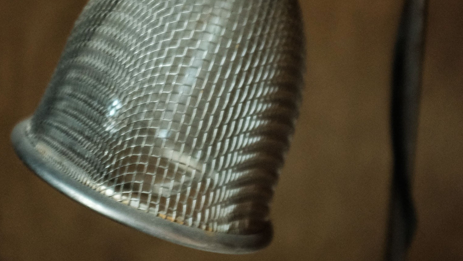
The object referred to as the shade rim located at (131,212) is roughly 12.8 cm long.
